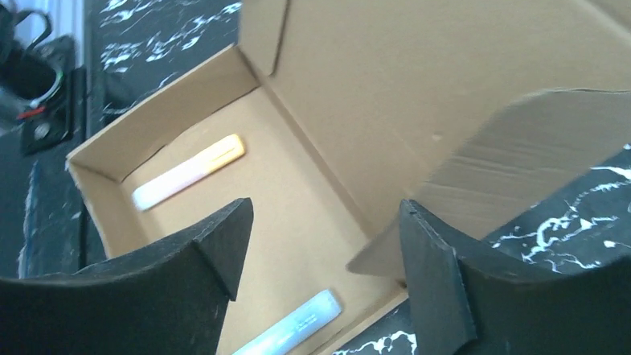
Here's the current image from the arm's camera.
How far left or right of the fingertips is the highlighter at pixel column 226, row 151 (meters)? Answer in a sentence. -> The arm's lateral step to align the jaws with the highlighter at pixel column 226, row 151 is 0.108 metres to the left.
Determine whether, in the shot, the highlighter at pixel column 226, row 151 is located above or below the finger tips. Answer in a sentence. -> In the shot, the highlighter at pixel column 226, row 151 is above the finger tips.
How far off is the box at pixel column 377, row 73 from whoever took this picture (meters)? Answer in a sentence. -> From where the picture was taken, the box at pixel column 377, row 73 is about 0.212 metres away.
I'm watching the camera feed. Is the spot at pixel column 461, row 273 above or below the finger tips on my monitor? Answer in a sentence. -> In the photo, the spot at pixel column 461, row 273 is below the finger tips.
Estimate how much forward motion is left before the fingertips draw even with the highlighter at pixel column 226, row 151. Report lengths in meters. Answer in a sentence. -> The along-axis distance from the fingertips to the highlighter at pixel column 226, row 151 works out to 0.158 metres.
